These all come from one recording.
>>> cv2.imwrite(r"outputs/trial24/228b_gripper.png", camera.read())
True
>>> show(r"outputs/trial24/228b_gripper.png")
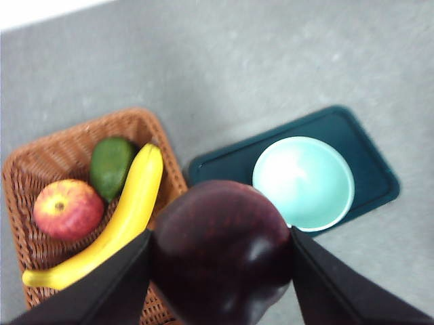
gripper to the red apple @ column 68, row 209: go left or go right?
left
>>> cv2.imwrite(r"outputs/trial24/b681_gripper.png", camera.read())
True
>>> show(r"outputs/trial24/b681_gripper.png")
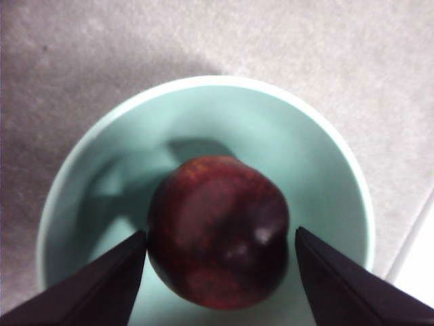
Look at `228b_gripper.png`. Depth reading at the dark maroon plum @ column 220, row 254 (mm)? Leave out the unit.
96
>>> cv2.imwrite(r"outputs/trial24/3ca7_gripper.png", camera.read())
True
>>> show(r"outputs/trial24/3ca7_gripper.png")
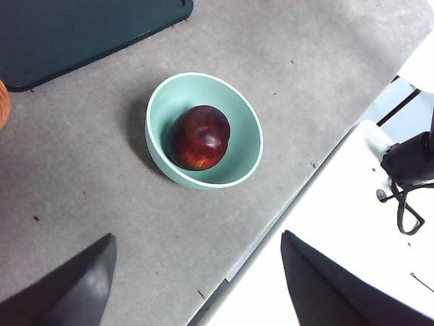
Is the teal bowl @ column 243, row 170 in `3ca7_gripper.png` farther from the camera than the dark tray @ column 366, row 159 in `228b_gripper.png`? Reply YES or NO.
NO
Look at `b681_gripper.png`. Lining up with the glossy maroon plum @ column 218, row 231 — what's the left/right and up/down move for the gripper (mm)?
left 2; up 16
